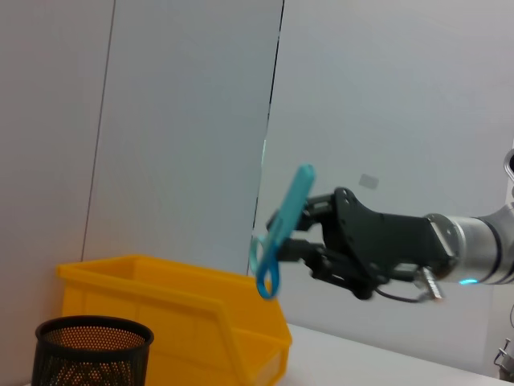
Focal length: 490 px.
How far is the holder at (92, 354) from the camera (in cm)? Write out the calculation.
Physical size ≈ 7.5 cm
Edge pixels: (35, 350), (148, 350)
Apparent size = 148 - 35 = 113 px
Distance from the camera = focal length * physical size / apparent size = 490 * 7.5 / 113 = 32.5 cm
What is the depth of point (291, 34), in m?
0.89
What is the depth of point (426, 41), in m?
0.80
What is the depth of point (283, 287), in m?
0.88
